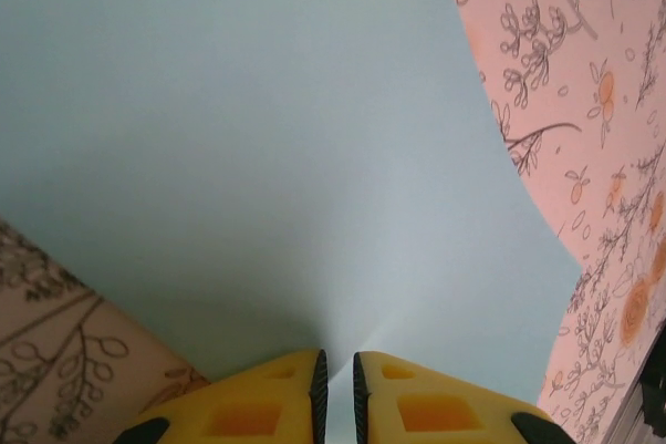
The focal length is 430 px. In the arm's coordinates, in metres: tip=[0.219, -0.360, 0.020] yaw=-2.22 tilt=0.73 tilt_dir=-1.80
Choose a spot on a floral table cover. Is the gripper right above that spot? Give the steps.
Floral table cover: at (594, 112)
Where the gripper would land: (327, 362)
Offset right in the picture ≈ 0.128 m
Offset up in the picture ≈ 0.057 m
Picture right, in the arm's axes = (cos(yaw), sin(yaw)) = (cos(-2.22), sin(-2.22)) = (-0.605, -0.797)
Picture up, in the arm's axes = (-sin(yaw), cos(yaw)) = (0.797, -0.605)
Move = offset right × picture right + offset up × picture up = 0.128 × (-0.605, -0.797) + 0.057 × (0.797, -0.605) = (-0.032, -0.137) m
Goal = tip + move = (0.219, -0.360) + (-0.032, -0.137) = (0.187, -0.497) m
Distance to move = √((-0.032)² + (-0.137)²) = 0.141 m
Lined up (within 0.02 m)? 0.141 ≥ 0.02, so no
